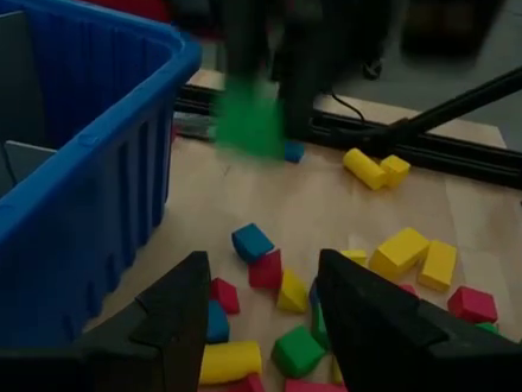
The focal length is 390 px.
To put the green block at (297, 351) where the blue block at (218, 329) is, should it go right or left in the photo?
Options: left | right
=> left
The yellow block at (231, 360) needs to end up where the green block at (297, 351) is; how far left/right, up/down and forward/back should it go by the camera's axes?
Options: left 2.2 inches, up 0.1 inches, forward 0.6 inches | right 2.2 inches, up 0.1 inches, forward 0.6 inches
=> right 2.2 inches, up 0.1 inches, forward 0.6 inches
